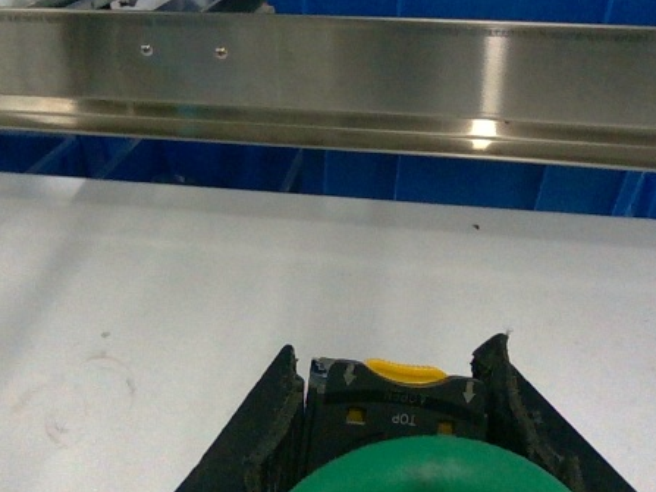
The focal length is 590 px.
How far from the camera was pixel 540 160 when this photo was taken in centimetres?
42.3

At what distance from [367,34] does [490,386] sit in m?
0.337

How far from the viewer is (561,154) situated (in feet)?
1.380

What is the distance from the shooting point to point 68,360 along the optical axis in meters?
0.418

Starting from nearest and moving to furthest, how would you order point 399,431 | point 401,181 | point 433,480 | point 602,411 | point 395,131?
point 433,480 < point 399,431 < point 602,411 < point 395,131 < point 401,181

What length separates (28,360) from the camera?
420mm

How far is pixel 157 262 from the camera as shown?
1.578 feet

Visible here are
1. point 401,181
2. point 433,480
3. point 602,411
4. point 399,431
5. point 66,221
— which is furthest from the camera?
point 401,181

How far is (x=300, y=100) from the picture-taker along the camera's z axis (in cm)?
42.4

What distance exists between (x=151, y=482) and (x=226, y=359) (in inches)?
3.61

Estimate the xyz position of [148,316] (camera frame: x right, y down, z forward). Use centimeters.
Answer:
(-13.3, 5.2, 44.2)

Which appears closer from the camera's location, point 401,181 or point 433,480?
point 433,480

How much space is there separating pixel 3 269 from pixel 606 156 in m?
0.478

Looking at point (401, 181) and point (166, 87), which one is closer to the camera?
point (166, 87)

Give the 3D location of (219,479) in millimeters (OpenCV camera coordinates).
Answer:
(-12, 27, 69)

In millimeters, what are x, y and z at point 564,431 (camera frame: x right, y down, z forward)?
(30, 24, 76)

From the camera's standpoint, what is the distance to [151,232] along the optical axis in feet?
1.661

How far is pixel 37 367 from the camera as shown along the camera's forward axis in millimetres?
415

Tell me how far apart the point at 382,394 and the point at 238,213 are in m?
0.437

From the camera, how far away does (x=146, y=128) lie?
0.464 metres

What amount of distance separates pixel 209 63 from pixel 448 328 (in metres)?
0.254

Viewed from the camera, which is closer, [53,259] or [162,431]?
[162,431]

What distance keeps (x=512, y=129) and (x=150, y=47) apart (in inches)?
10.55
